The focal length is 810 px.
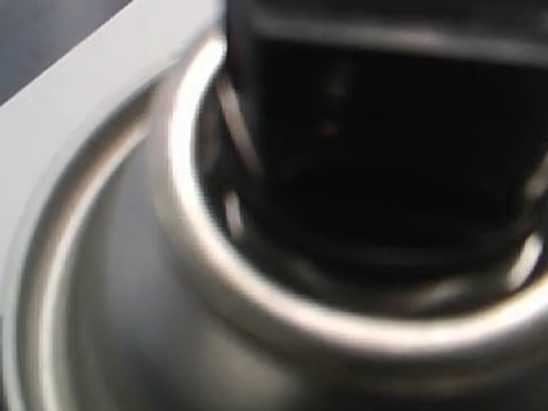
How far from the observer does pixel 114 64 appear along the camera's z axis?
42.7 centimetres

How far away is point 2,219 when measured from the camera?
42.0cm

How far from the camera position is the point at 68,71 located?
17.50 inches

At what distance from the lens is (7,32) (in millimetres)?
584

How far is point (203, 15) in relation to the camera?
1.347 feet

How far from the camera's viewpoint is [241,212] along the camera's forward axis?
0.234ft

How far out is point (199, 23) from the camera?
409mm

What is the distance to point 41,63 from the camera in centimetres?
61.8

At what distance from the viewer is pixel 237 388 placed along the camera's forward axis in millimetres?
70
